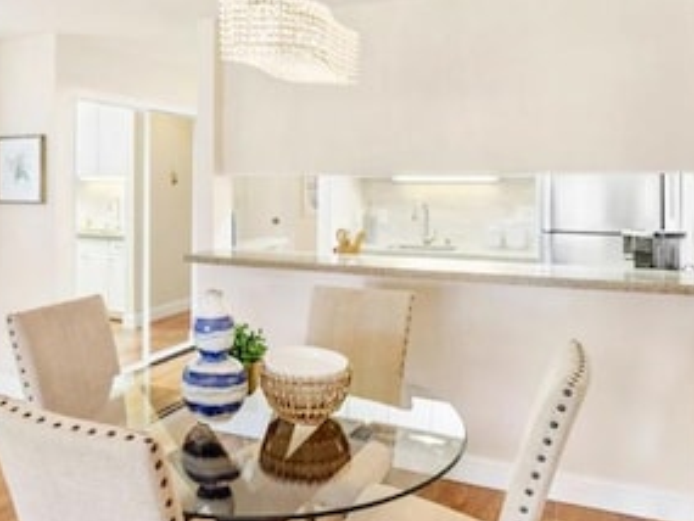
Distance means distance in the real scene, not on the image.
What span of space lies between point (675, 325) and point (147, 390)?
87.4 inches

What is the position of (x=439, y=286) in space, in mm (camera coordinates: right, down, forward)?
(431, 103, 3399)

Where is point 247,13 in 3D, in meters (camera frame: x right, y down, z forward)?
(-0.31, -0.76, 1.96)

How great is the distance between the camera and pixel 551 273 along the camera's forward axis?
3.17m

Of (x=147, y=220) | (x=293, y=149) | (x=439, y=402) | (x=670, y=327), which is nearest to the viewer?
(x=439, y=402)

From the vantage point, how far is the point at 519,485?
66.7 inches

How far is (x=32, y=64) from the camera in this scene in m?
4.14

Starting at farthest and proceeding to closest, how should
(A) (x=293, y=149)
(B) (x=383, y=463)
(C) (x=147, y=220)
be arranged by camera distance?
(C) (x=147, y=220) → (A) (x=293, y=149) → (B) (x=383, y=463)

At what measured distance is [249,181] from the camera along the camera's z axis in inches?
251

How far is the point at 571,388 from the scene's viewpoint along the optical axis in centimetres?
165

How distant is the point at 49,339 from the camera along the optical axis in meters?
2.39

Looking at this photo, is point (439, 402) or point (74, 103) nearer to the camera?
point (439, 402)

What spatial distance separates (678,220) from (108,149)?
4165 millimetres

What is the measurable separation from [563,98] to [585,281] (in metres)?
0.88

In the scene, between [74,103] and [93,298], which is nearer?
[93,298]

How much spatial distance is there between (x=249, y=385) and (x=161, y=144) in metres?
4.29

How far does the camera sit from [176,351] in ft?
17.6

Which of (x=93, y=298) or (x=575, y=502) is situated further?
(x=575, y=502)

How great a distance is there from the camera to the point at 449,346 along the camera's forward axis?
3.42 m

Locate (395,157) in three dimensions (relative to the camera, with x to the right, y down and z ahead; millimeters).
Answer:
(242, -555, 3540)

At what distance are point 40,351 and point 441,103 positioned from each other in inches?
87.3

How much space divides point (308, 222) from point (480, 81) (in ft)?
5.64

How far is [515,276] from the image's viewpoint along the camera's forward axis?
3.12 m
